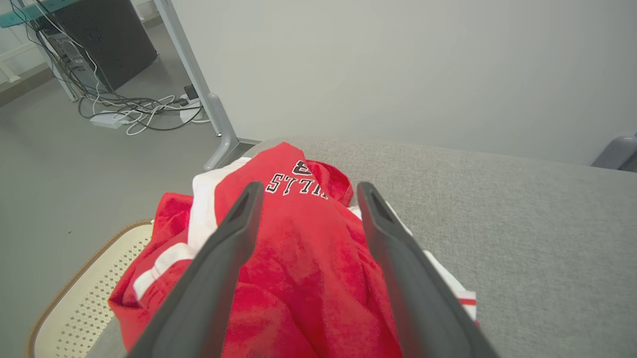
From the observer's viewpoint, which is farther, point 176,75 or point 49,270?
point 176,75

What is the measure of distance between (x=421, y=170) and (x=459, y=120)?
33.7 cm

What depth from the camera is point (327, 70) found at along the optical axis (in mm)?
548

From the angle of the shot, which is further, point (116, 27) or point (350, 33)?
point (116, 27)

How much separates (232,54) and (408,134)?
1.572ft

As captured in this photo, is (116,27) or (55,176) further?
(116,27)

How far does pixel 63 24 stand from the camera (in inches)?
40.78

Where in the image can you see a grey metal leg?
(198, 84)

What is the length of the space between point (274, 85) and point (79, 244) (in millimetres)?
763

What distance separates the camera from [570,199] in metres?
0.21

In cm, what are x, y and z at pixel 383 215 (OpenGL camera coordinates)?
(2.2, -1.5, -8.2)

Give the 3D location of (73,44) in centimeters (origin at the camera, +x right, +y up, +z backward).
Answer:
(-116.1, 60.9, -109.9)

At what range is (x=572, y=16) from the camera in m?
0.34

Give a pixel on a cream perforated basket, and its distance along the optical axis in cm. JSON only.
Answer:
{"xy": [75, 297], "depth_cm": 45.5}

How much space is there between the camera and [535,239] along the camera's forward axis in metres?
0.19

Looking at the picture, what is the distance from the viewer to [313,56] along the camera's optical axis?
535 mm

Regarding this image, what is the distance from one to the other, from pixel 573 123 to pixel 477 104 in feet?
0.57

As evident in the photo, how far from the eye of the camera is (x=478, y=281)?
17.5 centimetres

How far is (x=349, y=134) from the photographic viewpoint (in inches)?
25.48
